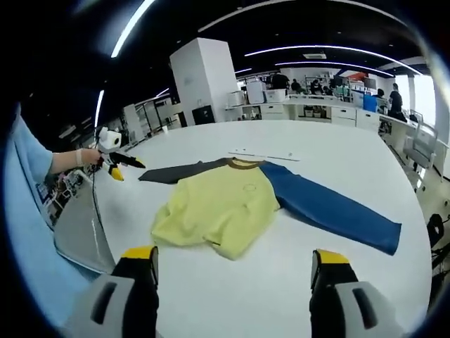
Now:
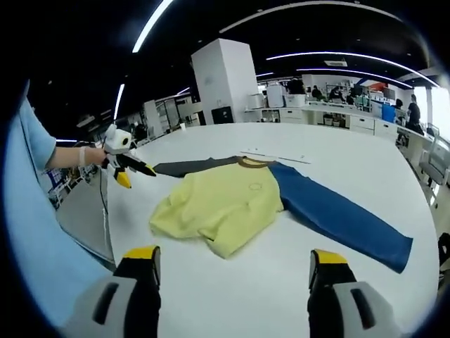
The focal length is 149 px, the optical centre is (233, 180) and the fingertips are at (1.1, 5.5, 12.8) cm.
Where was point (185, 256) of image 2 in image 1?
[191, 262]
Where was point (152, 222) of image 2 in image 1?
[154, 233]
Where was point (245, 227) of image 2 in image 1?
[247, 228]
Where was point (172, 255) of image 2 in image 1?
[178, 262]
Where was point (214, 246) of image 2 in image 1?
[221, 249]
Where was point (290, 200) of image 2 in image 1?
[285, 198]
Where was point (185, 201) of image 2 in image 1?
[183, 208]
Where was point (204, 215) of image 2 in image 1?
[206, 221]
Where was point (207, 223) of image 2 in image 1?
[210, 229]
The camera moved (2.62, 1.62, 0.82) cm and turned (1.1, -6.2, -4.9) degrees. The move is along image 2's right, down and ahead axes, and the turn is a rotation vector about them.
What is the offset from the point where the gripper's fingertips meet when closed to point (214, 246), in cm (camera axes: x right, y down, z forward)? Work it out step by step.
Match in image 1: (221, 249)
Lens distortion: small
With the camera's turn undone = (221, 249) rotated by (-1.1, 6.2, 4.9) degrees = (231, 252)
Disparity in x = 231 - 214 = 17 px
Pixels from centre = 231 - 233 = -2 px
Depth = (focal length × move right - pixels from centre × move ahead) / disparity = (149 × 2.62 - (-2) × 0.82) / 17 = (390.38 - (-1.64)) / 17 = 392.02 / 17 = 23.1 cm
Right of the camera ≈ -3.1 cm
Down from the camera ≈ 11.1 cm
From the fingertips = (right, down, depth) - fingertips = (-3.1, 11.1, 23.1) - (1.1, 5.5, 12.8) = (-4.2, 5.6, 10.3) cm
Between the fingers? no
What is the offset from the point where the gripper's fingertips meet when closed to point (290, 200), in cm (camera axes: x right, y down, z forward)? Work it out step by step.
Match in image 1: (285, 198)
Lens distortion: small
With the camera's turn undone = (285, 198) rotated by (-1.1, 6.2, 4.9) degrees = (302, 207)
Disparity in x = 302 - 290 = 12 px
Pixels from centre = 302 - 233 = 69 px
Depth = (focal length × move right - pixels from centre × move ahead) / disparity = (149 × 2.62 - 69 × 0.82) / 12 = (390.38 - 56.58) / 12 = 333.8 / 12 = 27.8 cm
Right of the camera ≈ 11.3 cm
Down from the camera ≈ 4.0 cm
From the fingertips = (right, down, depth) - fingertips = (11.3, 4.0, 27.8) - (1.1, 5.5, 12.8) = (10.2, -1.5, 15.0) cm
Between the fingers? no
